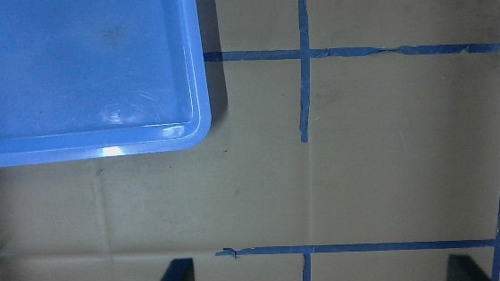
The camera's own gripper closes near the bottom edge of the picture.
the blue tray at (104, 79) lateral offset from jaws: Left 218 mm
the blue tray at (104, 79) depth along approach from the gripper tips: 309 mm
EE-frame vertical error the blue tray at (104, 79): Up 70 mm
